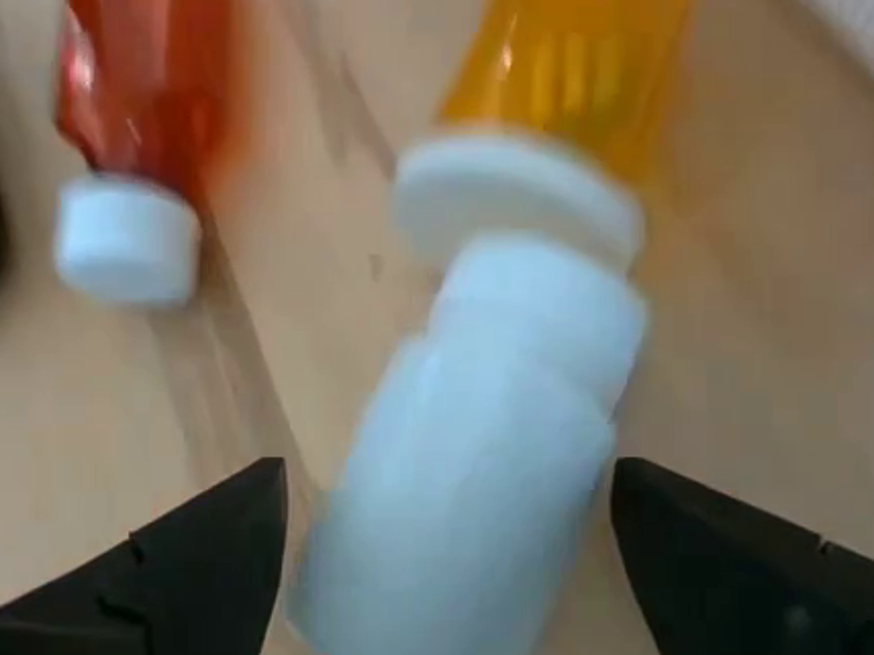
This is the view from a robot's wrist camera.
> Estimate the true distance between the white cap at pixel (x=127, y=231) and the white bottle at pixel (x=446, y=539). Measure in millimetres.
Measured in 3D, the distance from the white cap at pixel (x=127, y=231) to the white bottle at pixel (x=446, y=539) is 96 mm.
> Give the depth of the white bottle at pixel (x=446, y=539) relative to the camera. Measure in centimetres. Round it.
Relative to the camera, the white bottle at pixel (x=446, y=539) sits at a depth of 9 cm.
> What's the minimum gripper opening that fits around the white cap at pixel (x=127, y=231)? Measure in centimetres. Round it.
For the white cap at pixel (x=127, y=231), the width is 3 cm.
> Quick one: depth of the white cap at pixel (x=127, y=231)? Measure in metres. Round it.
The camera is separated from the white cap at pixel (x=127, y=231) by 0.14 m.
